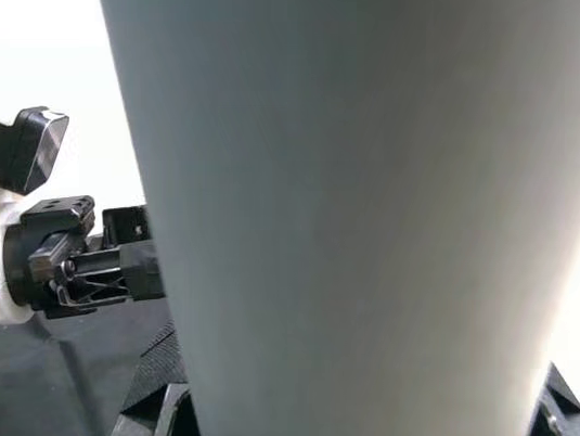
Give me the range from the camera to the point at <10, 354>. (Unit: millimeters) 316
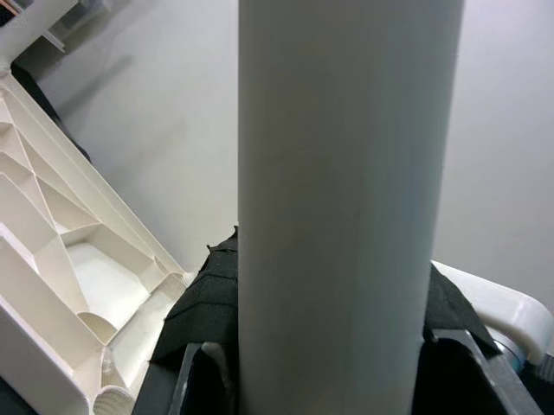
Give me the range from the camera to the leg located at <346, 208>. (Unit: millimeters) 58
